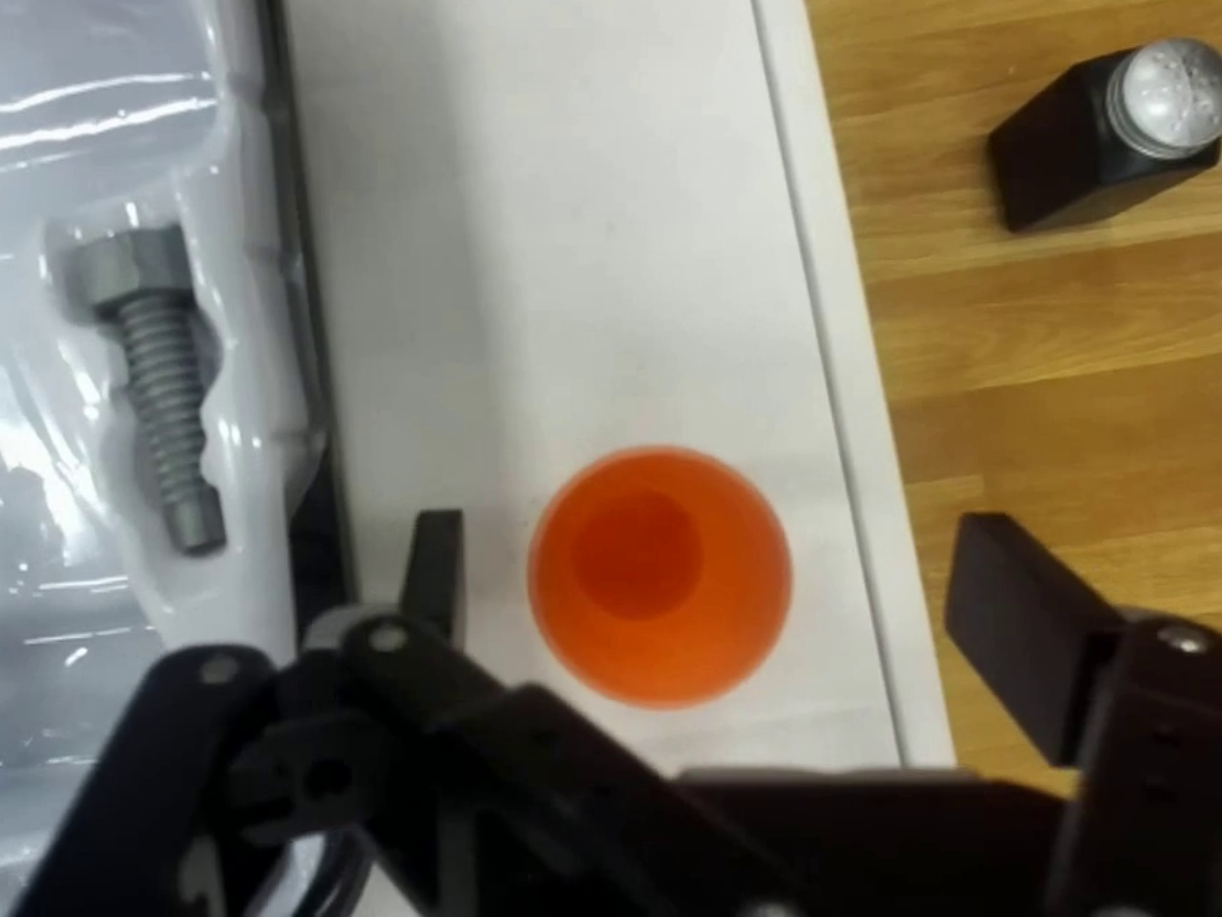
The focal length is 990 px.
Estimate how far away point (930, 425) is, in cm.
31.3
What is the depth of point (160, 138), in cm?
19.1
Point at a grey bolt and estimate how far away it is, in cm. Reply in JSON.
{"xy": [159, 367], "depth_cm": 16.4}
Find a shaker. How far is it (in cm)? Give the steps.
Pixel: (1111, 133)
Endpoints: (1094, 59), (1133, 204)
Span in the image = sqrt((1133 - 1094)^2 + (204 - 59)^2) = 150 px
Real span: about 4.3 cm
Distance from the camera = focal length * real span / span in the image = 990 * 4.3 / 150 = 28.4 cm
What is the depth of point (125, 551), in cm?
16.2
